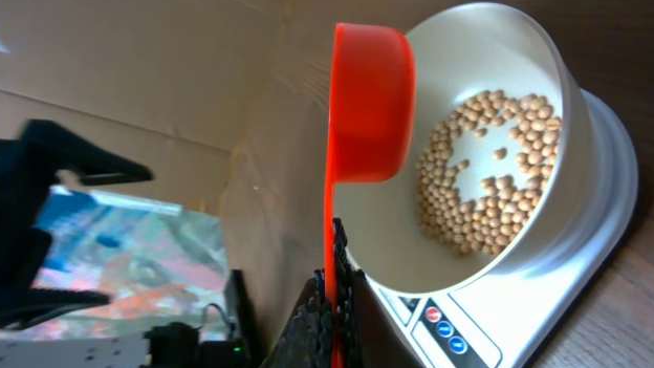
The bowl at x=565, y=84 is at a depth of 13 cm.
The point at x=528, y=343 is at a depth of 20 cm.
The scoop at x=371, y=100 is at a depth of 11 cm.
